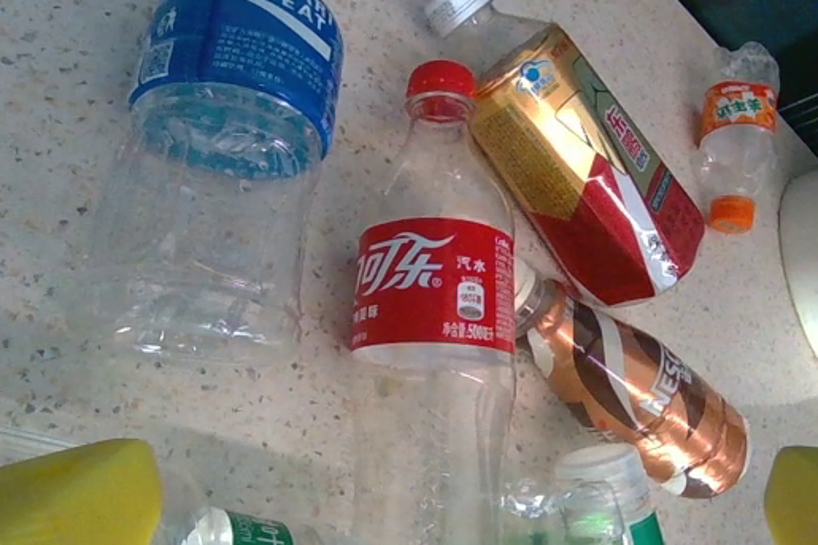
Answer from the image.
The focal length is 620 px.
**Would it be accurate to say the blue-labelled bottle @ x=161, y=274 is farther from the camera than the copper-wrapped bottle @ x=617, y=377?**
No.

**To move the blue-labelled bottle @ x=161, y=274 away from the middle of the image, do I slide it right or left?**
Left.

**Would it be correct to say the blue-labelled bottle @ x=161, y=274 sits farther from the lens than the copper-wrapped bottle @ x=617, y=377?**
No.

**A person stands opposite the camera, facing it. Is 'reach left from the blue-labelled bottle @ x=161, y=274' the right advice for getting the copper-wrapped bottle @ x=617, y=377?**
Yes.

